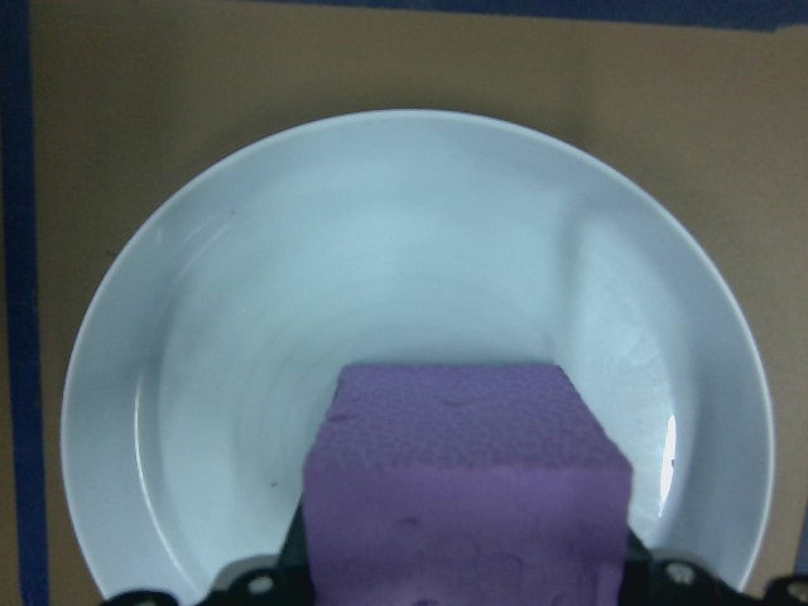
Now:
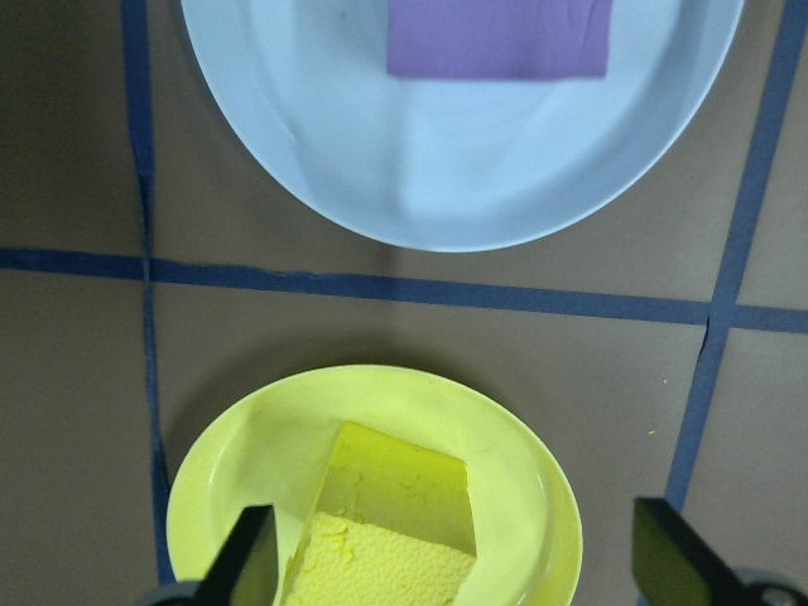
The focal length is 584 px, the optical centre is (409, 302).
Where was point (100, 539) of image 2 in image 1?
out of view
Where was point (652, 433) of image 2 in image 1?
out of view
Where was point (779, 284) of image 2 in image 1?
out of view
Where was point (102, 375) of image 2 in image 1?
out of view
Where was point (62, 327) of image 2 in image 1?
out of view
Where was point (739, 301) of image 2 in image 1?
out of view
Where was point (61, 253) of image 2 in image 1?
out of view
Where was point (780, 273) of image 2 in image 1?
out of view
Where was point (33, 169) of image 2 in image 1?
out of view
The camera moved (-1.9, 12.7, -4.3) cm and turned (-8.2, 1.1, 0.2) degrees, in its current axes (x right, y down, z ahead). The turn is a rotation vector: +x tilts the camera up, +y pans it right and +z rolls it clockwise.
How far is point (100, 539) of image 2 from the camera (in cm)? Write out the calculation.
Match in image 1: out of view, so can't triangulate
Depth ≈ 30.0 cm
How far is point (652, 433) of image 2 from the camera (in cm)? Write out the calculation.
Match in image 1: out of view, so can't triangulate
Depth ≈ 27.2 cm
